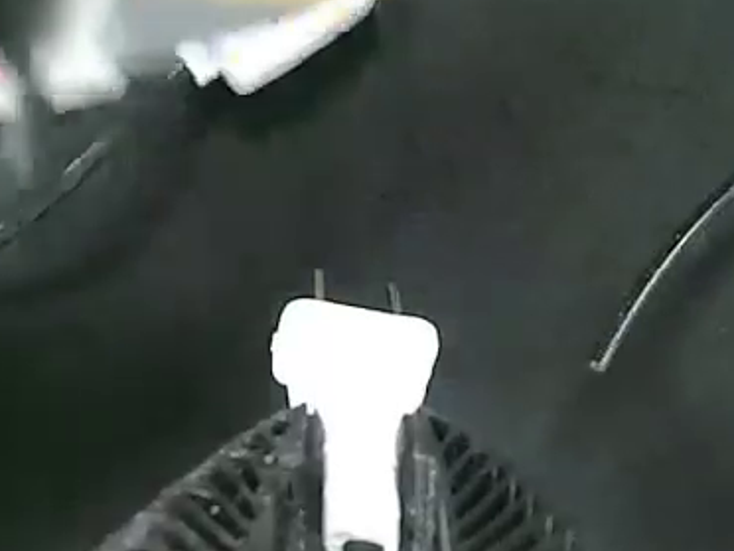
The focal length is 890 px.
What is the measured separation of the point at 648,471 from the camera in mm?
269

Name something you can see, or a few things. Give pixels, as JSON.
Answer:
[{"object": "white two-prong plug", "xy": [354, 352]}]

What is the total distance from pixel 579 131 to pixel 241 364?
123 mm

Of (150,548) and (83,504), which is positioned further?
(83,504)

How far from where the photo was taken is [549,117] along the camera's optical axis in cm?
27.0

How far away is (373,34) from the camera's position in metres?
0.268

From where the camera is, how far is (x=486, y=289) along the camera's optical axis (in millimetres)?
268

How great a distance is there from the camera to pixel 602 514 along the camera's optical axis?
26.8 centimetres

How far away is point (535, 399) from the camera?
26.8cm

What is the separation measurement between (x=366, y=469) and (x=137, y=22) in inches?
3.20

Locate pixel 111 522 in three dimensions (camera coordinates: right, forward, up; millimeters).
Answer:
(-73, 261, -71)

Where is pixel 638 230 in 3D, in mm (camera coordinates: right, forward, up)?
(83, 270, 14)

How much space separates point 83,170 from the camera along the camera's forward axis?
0.262m

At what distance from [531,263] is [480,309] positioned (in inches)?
0.82

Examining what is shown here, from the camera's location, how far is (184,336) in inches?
10.36

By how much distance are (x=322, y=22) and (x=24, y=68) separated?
0.122 m
